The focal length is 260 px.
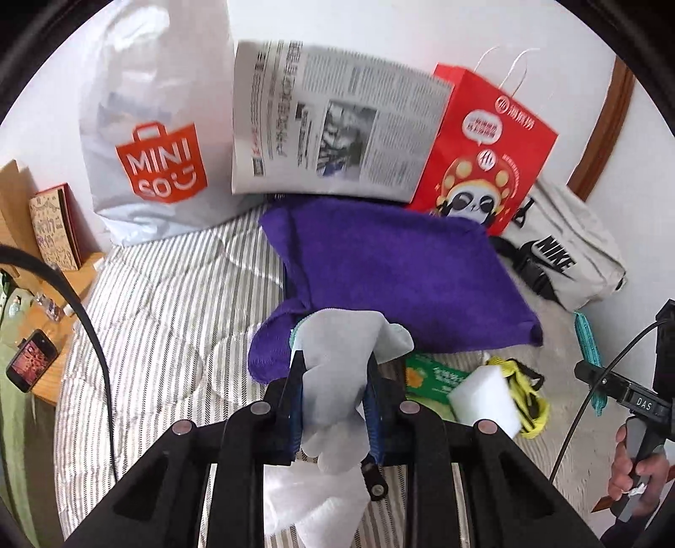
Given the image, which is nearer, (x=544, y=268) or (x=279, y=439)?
(x=279, y=439)

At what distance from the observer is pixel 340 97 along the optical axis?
244 mm

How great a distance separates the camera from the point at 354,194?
0.339 metres

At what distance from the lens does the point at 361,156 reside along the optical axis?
0.997 feet

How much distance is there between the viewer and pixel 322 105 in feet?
0.815

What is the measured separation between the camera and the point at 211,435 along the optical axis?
67mm

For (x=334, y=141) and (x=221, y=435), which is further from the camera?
(x=334, y=141)

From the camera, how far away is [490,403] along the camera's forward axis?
0.180 meters

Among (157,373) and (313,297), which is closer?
(157,373)

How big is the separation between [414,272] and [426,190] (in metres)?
0.139

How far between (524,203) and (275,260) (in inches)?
18.10

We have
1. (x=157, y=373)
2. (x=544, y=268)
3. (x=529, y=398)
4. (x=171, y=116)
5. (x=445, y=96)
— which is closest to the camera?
(x=171, y=116)

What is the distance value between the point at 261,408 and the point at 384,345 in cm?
6.4

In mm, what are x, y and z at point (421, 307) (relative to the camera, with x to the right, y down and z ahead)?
(104, 18, 292)

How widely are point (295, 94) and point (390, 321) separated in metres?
0.283

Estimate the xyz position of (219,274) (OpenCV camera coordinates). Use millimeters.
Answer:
(-127, -20, 269)

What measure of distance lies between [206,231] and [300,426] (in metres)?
0.301

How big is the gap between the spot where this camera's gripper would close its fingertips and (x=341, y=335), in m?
0.027

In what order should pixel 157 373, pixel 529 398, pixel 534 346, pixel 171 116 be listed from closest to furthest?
pixel 171 116, pixel 157 373, pixel 529 398, pixel 534 346

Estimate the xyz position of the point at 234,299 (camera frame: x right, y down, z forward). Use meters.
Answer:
(-0.101, 0.008, 0.253)

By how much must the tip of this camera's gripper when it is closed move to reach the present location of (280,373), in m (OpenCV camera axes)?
(-0.044, 0.034, 0.077)

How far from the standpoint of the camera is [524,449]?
197mm

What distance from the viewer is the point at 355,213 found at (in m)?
0.346

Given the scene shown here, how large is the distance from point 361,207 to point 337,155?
0.081 m

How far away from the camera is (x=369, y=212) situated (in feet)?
1.149

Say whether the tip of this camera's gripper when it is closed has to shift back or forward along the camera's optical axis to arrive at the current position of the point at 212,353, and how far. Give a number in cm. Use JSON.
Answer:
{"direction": "forward", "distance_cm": 8.3}

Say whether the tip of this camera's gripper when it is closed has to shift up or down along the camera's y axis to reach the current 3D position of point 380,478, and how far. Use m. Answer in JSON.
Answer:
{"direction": "down", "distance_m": 0.120}
